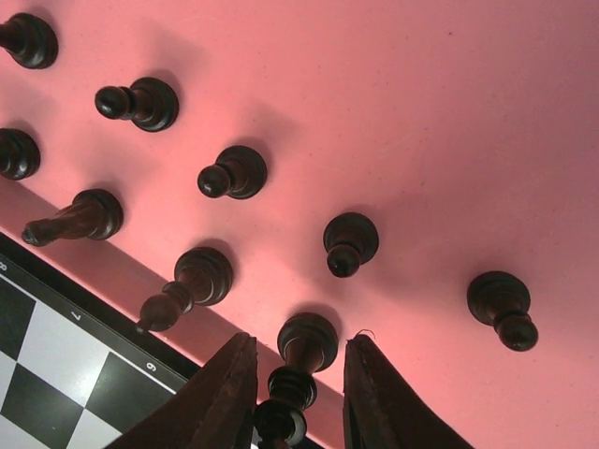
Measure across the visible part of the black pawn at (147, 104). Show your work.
Actual span: about 2.3 cm
Endpoints: (95, 104), (178, 104)
Span in pixels = 178 - 95 = 83 px
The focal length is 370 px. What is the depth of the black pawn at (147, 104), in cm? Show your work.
Distance = focal length * actual span / span in pixels = 370 * 2.3 / 83 = 10.3 cm
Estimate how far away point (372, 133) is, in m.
0.099
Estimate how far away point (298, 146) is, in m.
0.104
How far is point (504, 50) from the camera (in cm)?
8.7
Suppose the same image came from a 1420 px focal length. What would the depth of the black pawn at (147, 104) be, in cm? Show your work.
Distance = focal length * actual span / span in pixels = 1420 * 2.3 / 83 = 39.3 cm
